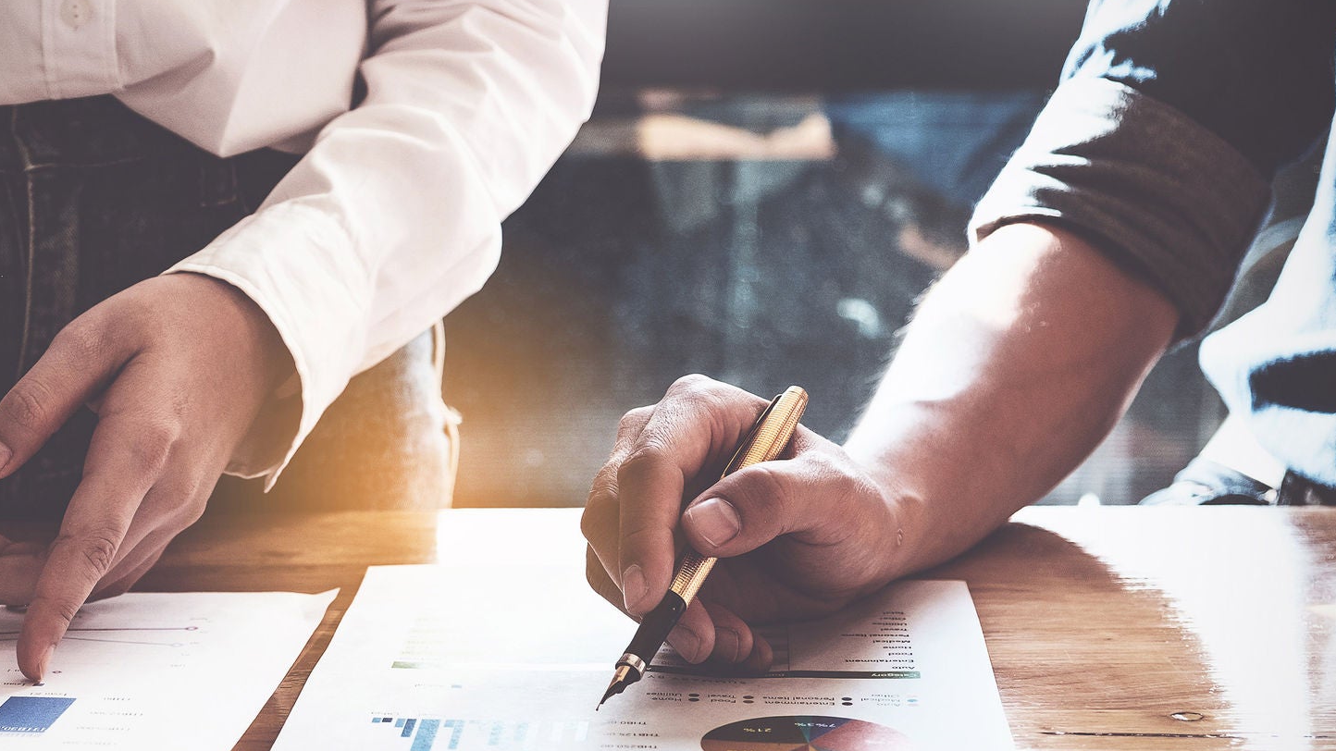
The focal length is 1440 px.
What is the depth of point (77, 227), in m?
0.677
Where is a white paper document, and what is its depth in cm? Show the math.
Position in the image: (661, 748)
Endpoints: (286, 726), (1008, 737)
Apparent span = √((1008 − 286)² + (737 − 726)²) = 722 px
True span ≈ 22.3 cm
Depth = focal length × true span ÷ apparent span = 1440 × 22.3 ÷ 722 = 44.5 cm
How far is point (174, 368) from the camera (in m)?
0.524
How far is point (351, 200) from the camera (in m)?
0.618
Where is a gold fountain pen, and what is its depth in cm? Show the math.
Position in the image: (691, 561)
Endpoints: (600, 708), (797, 387)
Apparent span = √((797 − 600)² + (708 − 387)²) = 377 px
True span ≈ 12.6 cm
Depth = focal length × true span ÷ apparent span = 1440 × 12.6 ÷ 377 = 48.1 cm
